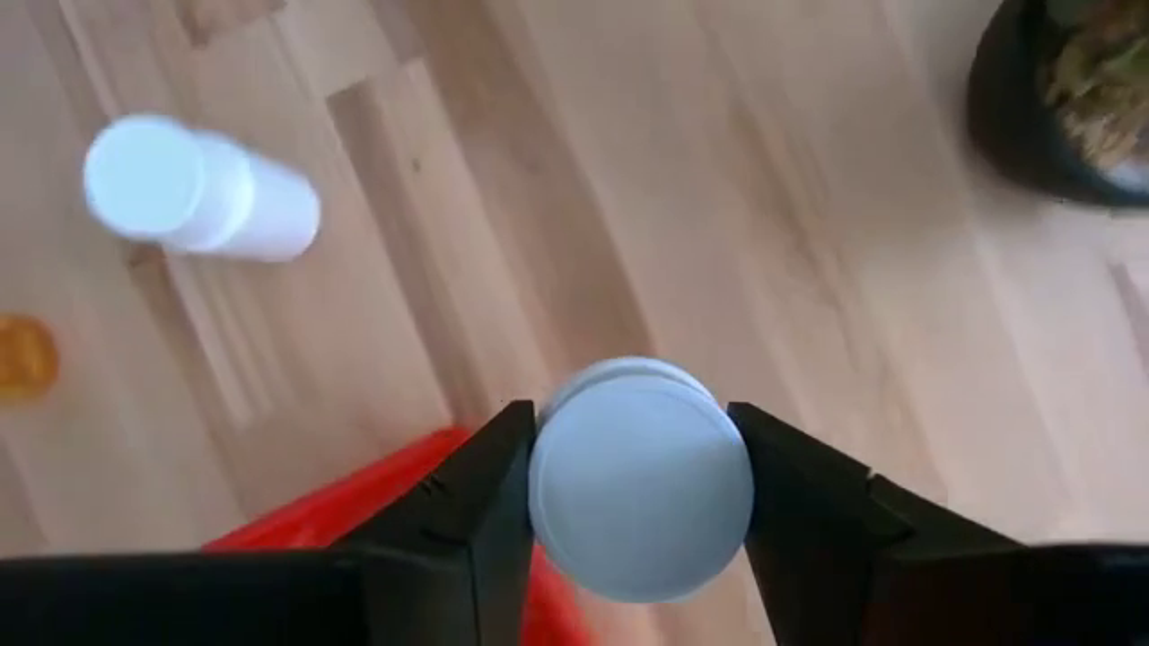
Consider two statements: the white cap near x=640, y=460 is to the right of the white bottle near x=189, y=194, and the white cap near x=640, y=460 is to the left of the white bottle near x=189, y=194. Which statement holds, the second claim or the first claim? the first claim
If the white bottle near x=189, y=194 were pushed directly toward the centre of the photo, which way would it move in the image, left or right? right
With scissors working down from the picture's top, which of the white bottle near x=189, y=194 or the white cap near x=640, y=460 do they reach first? the white bottle
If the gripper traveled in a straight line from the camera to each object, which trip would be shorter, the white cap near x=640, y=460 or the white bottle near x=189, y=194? the white cap
